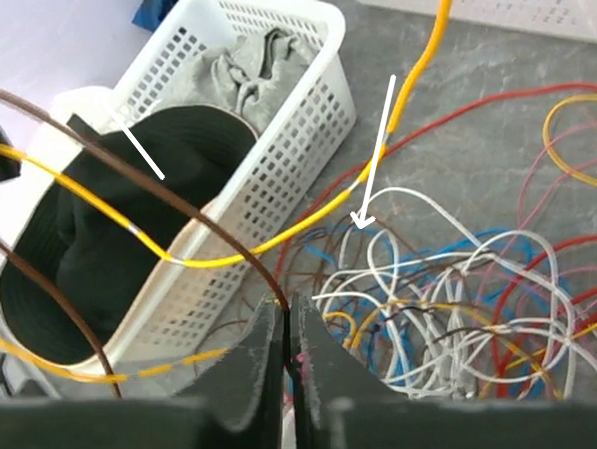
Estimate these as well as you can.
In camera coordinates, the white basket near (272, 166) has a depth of 405 mm.
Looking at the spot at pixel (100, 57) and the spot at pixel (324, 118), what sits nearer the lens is the spot at pixel (324, 118).
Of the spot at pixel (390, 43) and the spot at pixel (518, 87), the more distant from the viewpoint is the spot at pixel (390, 43).
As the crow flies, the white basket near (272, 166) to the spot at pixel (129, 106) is 235 mm.
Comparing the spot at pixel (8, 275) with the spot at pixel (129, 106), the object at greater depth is the spot at pixel (129, 106).
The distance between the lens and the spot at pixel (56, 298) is 427 mm.
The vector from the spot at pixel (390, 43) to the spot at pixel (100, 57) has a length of 485 mm.
